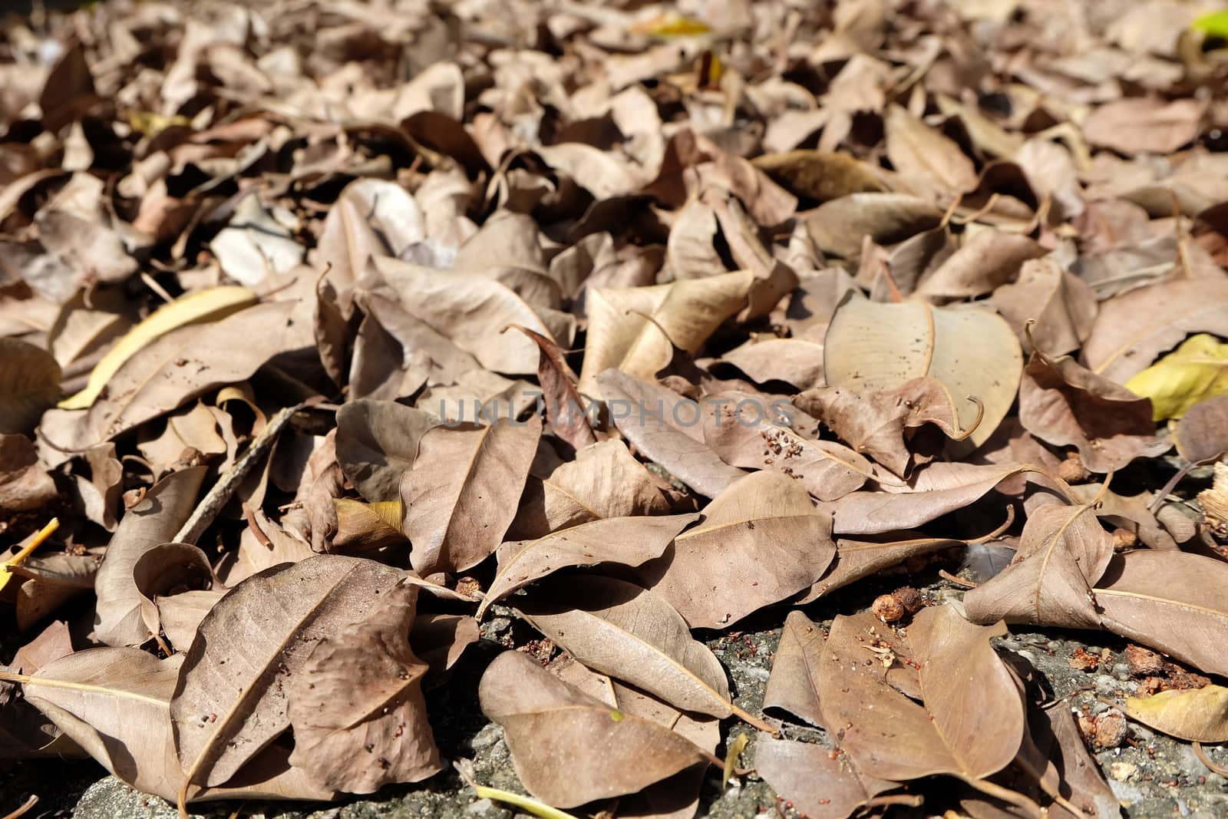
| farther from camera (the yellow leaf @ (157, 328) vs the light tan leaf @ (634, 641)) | the yellow leaf |
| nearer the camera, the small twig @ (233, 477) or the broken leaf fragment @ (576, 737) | the broken leaf fragment |
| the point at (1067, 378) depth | 36.1 centimetres |
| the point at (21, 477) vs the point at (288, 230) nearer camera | the point at (21, 477) |
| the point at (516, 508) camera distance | 33.4 centimetres |
